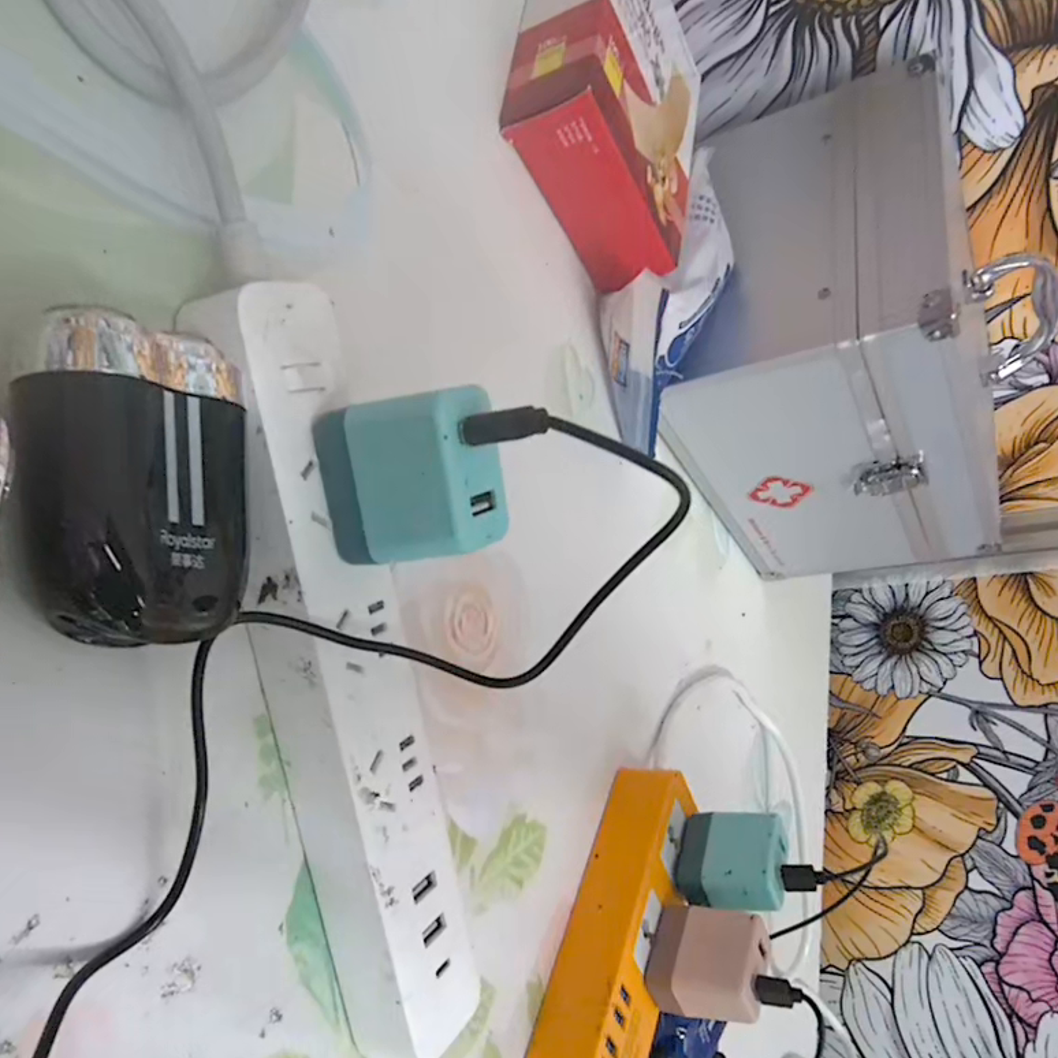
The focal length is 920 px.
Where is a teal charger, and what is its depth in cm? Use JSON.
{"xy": [401, 475], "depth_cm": 24.3}
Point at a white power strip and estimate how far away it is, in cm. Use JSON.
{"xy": [358, 715], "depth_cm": 27.0}
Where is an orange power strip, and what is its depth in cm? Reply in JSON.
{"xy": [593, 957], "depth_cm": 40.5}
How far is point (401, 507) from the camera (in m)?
0.246
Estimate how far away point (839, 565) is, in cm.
65.9
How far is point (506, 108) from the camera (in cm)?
41.1
